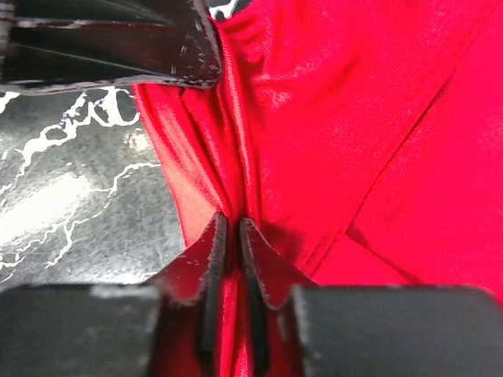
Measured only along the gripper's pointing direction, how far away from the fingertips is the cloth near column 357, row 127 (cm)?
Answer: 2.4
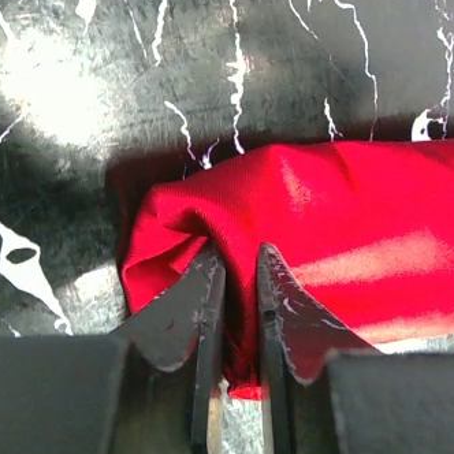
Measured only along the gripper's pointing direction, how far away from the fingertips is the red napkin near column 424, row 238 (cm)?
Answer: 2.2
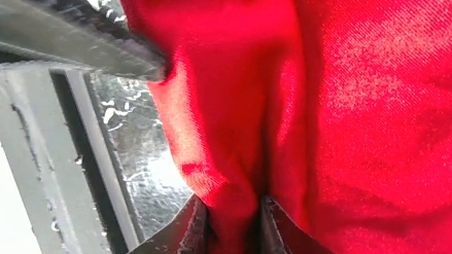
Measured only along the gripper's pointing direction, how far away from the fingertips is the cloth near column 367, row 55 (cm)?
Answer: 1.3
